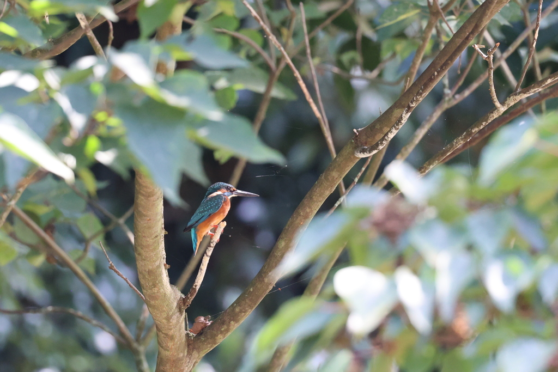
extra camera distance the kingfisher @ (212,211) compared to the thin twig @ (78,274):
7.7 in
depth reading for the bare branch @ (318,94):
44.6 in
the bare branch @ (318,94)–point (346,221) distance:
21.6 in
